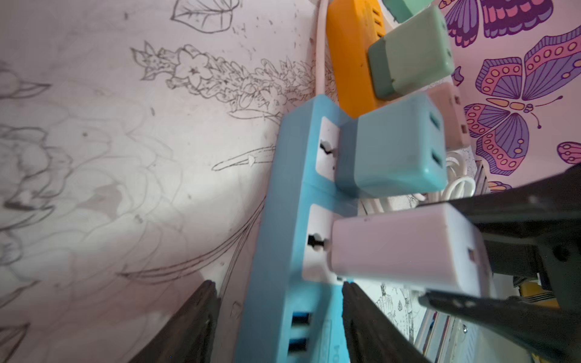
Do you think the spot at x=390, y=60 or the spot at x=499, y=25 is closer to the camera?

The spot at x=390, y=60.

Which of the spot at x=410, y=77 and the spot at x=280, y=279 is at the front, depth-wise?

The spot at x=280, y=279.

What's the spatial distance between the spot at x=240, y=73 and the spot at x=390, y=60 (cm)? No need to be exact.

~11 centimeters.

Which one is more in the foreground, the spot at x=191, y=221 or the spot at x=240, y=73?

The spot at x=191, y=221.

